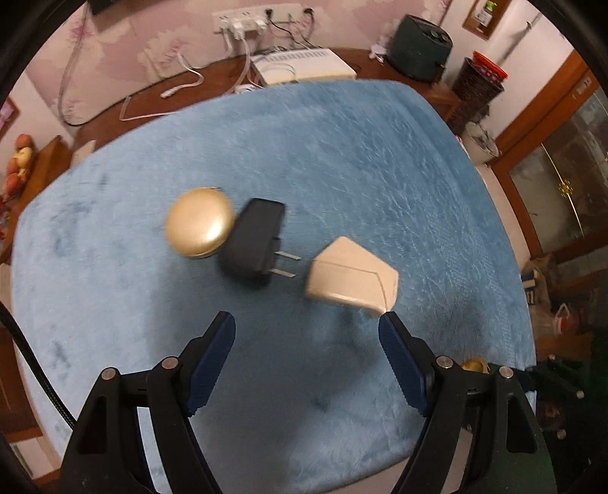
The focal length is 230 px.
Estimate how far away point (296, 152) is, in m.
0.191
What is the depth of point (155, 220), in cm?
16.4
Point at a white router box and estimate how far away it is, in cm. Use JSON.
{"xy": [304, 67], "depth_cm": 59.3}
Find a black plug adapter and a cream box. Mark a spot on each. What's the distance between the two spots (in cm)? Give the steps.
Black plug adapter: pixel (255, 243), depth ≈ 14.5 cm
Cream box: pixel (352, 277), depth ≈ 14.4 cm
Difference in the image plane ≈ 6.4 cm
Depth difference = 14.5 - 14.4 = 0.1 cm
Straight-line distance = √(difference in the image plane² + depth difference²) = √(6.4² + 0.1²) = 6.4 cm
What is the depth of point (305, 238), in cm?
17.2
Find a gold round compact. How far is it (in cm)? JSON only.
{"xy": [200, 222], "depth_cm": 15.2}
